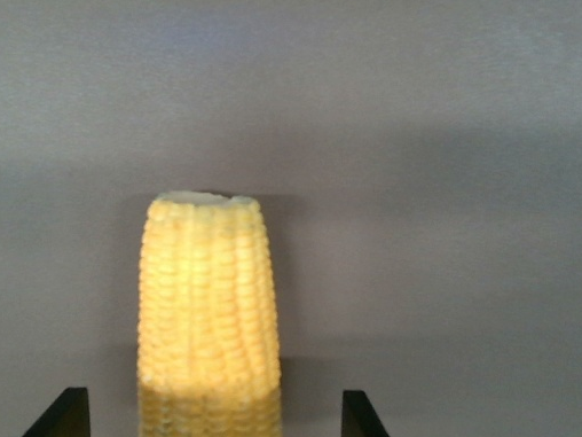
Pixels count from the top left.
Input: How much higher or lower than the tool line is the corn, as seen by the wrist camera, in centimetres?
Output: 3.2 centimetres up
